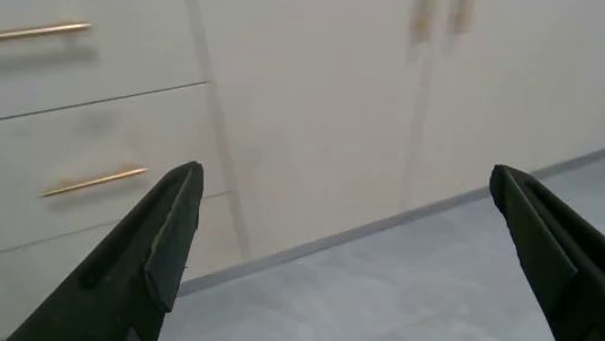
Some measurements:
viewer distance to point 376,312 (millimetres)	903
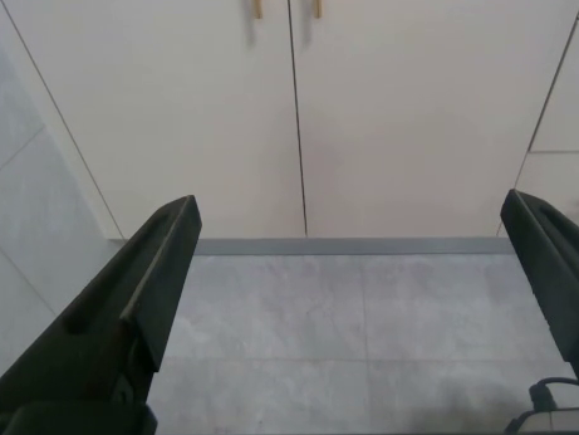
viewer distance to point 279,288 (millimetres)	1000
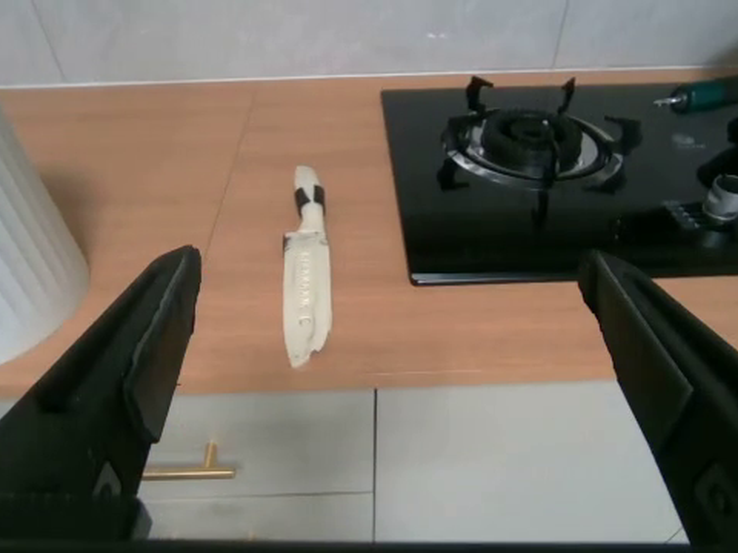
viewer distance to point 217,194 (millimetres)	578
